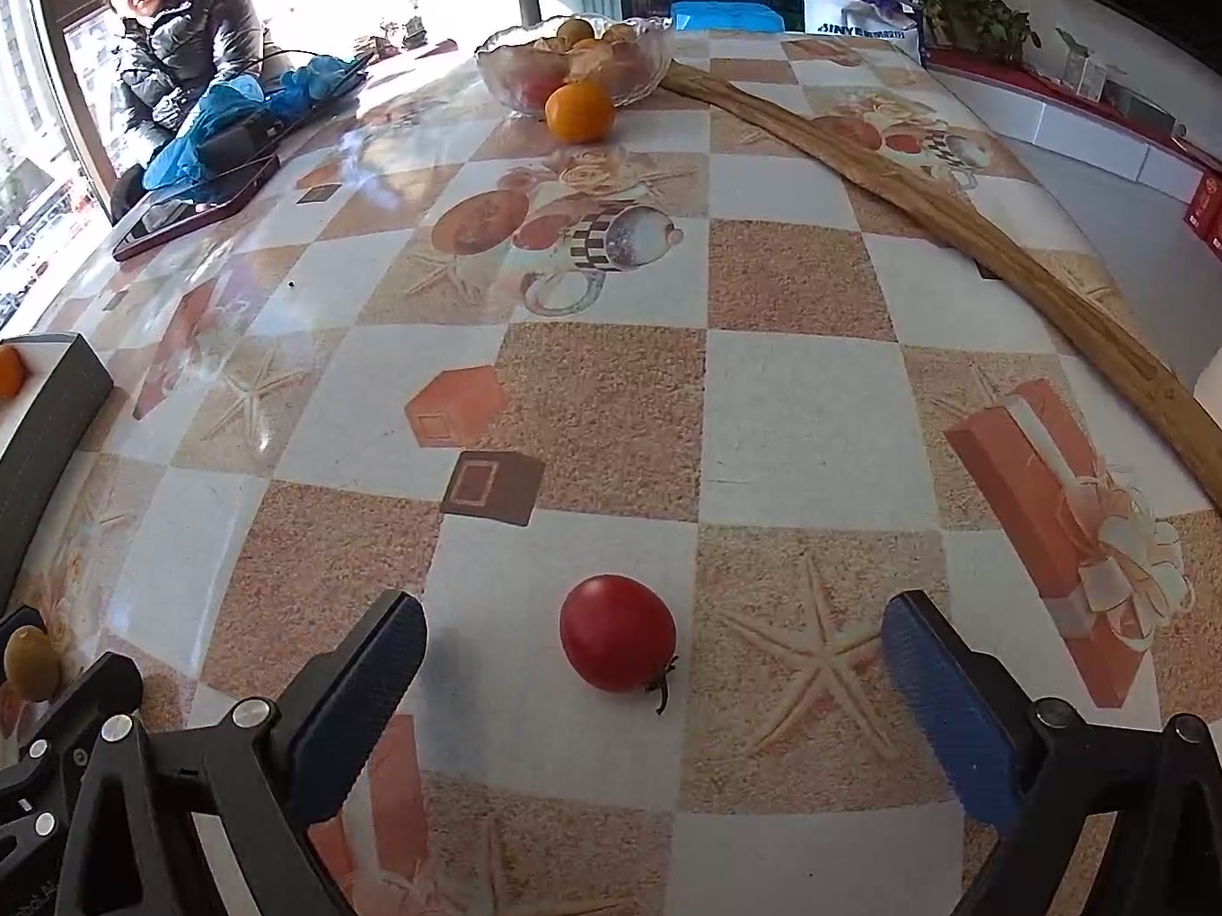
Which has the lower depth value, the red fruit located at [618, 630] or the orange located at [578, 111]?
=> red fruit
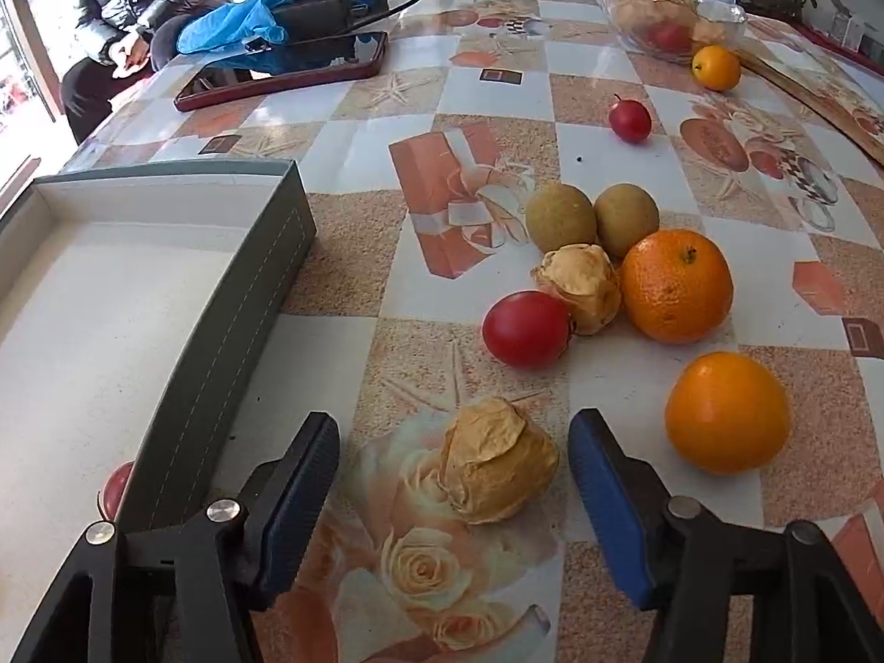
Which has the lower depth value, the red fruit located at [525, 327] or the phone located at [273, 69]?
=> red fruit
